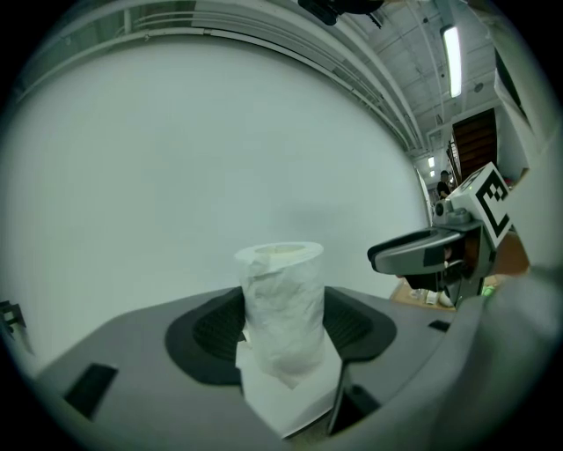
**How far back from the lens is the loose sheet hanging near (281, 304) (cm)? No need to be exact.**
7 centimetres

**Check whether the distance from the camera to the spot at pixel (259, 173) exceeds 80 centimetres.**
No

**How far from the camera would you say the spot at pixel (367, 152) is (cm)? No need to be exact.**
81 centimetres

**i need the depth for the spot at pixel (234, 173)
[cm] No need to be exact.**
34 centimetres

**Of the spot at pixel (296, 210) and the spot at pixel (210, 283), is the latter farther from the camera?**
No

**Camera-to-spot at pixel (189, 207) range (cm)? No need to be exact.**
27 centimetres

